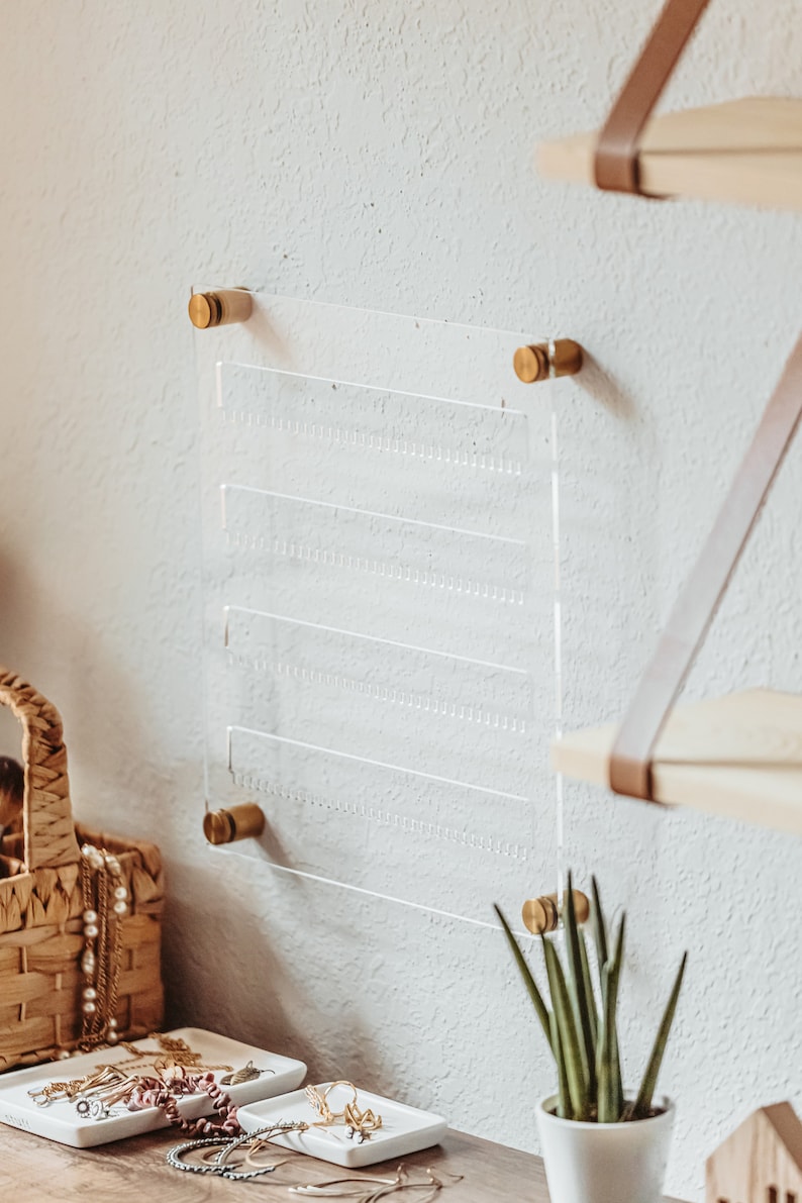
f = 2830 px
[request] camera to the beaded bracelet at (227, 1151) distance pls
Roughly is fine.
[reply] 141 centimetres.
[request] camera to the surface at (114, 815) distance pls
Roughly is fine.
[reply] 163 centimetres.
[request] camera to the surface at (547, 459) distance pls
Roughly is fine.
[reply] 137 centimetres.
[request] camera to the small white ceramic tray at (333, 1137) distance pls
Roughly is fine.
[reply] 140 centimetres.
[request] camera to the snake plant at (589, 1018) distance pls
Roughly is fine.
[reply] 131 centimetres.
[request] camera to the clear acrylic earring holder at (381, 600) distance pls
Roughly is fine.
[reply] 145 centimetres.
